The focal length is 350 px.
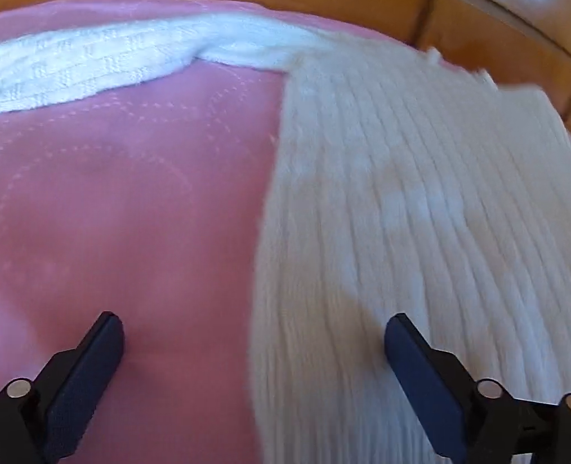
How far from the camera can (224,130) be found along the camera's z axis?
0.196 metres

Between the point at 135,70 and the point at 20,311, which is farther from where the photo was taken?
the point at 135,70

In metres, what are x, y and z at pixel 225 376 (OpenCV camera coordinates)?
(-0.019, 0.047, 0.105)

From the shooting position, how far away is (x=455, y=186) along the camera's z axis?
7.77 inches

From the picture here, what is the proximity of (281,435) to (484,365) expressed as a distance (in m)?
0.087

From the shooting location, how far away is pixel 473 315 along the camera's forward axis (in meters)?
0.135

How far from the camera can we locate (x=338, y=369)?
114 millimetres

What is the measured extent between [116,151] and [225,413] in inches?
5.47

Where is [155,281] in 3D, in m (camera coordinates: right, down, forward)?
(-0.048, 0.019, 0.122)

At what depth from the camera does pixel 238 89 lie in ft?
0.758

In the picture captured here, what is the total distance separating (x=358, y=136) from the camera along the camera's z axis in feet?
0.712

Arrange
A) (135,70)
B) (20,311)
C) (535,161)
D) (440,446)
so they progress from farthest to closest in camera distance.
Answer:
1. (535,161)
2. (135,70)
3. (20,311)
4. (440,446)

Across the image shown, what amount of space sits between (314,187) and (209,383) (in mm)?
111

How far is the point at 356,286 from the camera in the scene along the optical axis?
14.0 centimetres

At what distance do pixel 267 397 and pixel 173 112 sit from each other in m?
0.172

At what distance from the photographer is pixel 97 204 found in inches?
5.46

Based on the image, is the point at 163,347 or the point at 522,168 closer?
the point at 163,347

